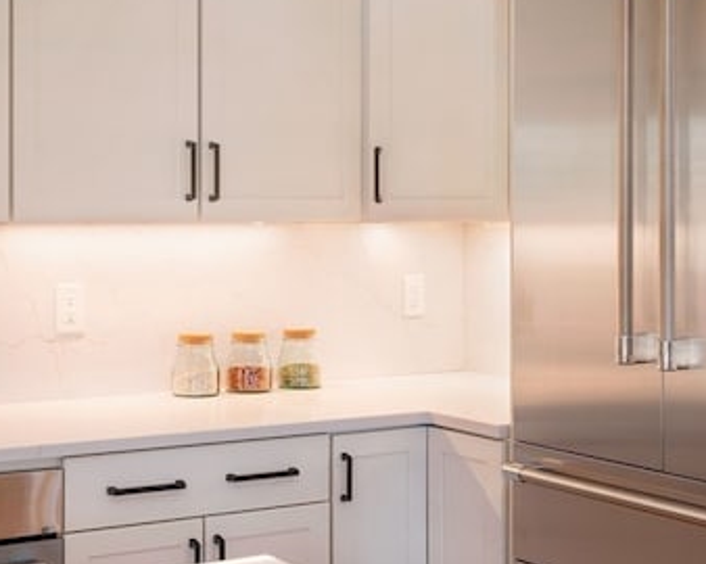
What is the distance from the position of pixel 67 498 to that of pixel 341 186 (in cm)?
110

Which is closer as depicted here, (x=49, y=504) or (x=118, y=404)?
(x=49, y=504)

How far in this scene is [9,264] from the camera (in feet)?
10.9

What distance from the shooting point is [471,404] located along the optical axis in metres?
3.42

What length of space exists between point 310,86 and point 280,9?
0.66ft

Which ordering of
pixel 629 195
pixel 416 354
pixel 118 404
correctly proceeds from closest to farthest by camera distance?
1. pixel 629 195
2. pixel 118 404
3. pixel 416 354

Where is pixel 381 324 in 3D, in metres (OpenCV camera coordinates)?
(0.08, 0.12, 3.93)

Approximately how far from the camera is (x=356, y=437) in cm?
318

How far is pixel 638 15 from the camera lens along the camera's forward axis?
8.94 feet

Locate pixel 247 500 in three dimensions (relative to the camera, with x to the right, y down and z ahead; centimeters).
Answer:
(-23, 48, 303)

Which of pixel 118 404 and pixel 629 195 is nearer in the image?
pixel 629 195

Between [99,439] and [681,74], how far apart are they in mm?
1364

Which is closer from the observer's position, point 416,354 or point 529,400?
point 529,400

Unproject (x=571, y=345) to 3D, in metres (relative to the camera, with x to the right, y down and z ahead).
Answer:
(0.45, 0.13, 2.91)

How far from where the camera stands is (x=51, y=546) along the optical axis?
278 cm

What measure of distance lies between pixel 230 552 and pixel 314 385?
0.74 metres

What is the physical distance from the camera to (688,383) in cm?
265

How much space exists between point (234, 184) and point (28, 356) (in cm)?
66

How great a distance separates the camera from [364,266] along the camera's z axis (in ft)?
12.8

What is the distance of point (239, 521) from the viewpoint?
3.02 meters

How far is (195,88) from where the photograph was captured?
323 centimetres

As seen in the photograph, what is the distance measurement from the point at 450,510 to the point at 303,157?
3.02 ft

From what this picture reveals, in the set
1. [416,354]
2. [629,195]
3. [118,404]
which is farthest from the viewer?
[416,354]
